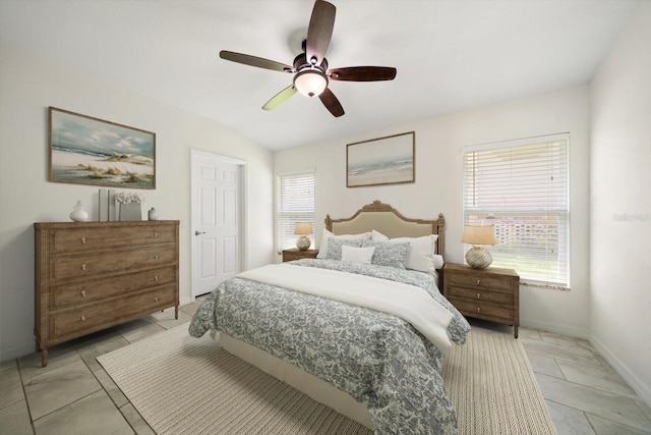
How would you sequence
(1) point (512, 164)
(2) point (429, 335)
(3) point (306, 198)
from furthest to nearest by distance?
1. (3) point (306, 198)
2. (1) point (512, 164)
3. (2) point (429, 335)

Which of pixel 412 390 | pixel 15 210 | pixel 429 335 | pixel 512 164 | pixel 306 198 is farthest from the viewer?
pixel 306 198

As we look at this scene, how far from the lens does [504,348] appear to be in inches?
91.3

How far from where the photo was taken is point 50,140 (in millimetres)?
2414

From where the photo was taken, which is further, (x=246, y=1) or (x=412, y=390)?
(x=246, y=1)

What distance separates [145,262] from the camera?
2.76 metres

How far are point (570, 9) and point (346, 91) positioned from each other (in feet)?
6.30

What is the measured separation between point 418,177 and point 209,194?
3.24 metres

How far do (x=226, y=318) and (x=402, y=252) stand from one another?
6.51 ft

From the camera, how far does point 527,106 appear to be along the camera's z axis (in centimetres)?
278

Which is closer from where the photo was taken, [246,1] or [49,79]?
[246,1]

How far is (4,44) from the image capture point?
7.13ft

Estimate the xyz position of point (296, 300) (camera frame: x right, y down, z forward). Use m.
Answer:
(-0.22, 0.62, 1.84)

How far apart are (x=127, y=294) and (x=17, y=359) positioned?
886 millimetres

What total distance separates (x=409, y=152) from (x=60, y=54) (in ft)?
13.0

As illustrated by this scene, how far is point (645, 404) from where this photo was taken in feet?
5.38

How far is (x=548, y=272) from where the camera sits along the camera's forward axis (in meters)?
2.72

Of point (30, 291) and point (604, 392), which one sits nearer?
point (604, 392)

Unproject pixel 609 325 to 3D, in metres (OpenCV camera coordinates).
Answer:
(2.47, 0.94, 2.14)

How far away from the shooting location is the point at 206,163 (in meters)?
3.90

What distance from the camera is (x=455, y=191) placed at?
319 centimetres

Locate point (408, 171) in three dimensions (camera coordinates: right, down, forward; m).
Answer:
(1.19, -0.66, 3.54)

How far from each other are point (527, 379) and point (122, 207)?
13.6 ft
